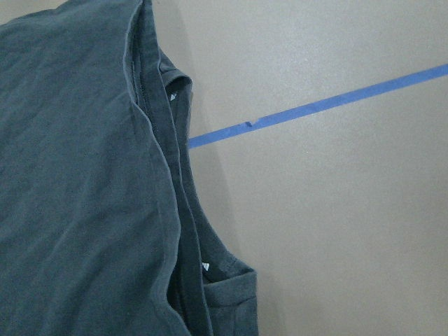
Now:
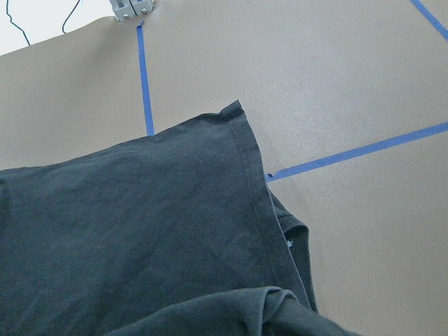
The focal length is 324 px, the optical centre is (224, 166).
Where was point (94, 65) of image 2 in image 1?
out of view
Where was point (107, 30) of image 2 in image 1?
out of view
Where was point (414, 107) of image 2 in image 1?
[437, 36]
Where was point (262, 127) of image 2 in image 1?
[241, 63]
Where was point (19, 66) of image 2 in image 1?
out of view
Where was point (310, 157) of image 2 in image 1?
[300, 101]
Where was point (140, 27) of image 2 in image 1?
out of view
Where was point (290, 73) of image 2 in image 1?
out of view
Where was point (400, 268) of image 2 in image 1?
[412, 244]
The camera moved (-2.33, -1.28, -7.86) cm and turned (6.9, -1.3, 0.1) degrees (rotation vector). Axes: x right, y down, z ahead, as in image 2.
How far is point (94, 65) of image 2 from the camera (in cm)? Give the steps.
In image 1: out of view, so can't triangulate
Depth by eye: about 52.1 cm
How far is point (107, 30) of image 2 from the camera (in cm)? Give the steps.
In image 1: out of view, so can't triangulate
Depth by eye: about 56.2 cm
